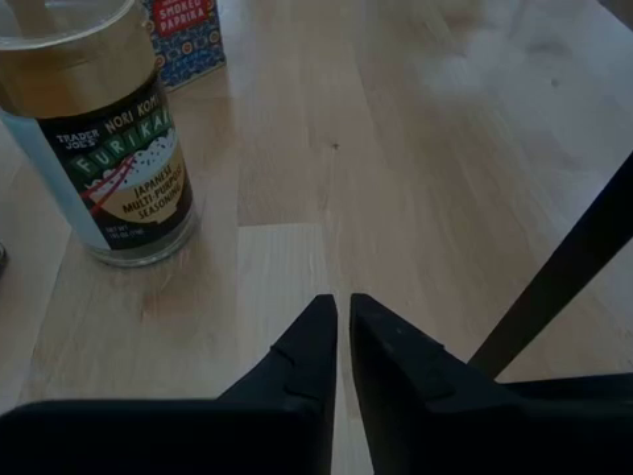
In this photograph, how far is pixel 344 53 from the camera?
33.6 centimetres

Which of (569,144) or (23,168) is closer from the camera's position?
(23,168)

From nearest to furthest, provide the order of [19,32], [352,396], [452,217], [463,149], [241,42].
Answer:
[19,32] < [352,396] < [452,217] < [463,149] < [241,42]

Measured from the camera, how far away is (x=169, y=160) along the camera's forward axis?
184 mm

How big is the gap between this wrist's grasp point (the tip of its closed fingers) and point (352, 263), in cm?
10.9

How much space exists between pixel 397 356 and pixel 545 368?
0.491 ft

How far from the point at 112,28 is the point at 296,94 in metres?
0.178

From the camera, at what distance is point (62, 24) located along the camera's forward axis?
13.8 centimetres

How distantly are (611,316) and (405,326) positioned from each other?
172 mm

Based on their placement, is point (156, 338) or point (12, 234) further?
point (12, 234)

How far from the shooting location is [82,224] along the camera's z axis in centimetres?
18.6

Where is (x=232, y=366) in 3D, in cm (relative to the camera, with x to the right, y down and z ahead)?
(-3.6, 5.5, 18.1)

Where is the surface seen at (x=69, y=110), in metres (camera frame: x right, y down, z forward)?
(-0.084, -0.043, 0.142)

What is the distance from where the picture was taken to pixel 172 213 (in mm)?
200

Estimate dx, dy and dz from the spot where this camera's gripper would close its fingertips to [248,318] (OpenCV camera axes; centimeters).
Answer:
(-3.8, 1.8, 8.6)

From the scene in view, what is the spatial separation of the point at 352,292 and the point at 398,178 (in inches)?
3.30

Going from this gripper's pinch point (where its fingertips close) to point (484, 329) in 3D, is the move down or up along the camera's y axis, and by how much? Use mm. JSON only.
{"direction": "down", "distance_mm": 23}

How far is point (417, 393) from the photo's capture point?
2.41 inches

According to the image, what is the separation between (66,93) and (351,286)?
0.141m

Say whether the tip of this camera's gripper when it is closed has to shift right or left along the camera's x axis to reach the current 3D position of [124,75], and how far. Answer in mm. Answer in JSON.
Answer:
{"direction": "left", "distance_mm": 73}

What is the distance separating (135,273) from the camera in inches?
8.13

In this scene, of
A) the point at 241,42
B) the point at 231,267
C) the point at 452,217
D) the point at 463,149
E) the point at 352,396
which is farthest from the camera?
the point at 241,42

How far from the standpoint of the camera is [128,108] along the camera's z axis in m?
0.154

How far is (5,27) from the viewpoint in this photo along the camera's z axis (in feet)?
0.446

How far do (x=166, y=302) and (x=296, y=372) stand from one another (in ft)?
0.487

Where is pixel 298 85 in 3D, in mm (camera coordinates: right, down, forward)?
(-13, -109, 307)

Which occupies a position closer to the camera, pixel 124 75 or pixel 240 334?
pixel 124 75
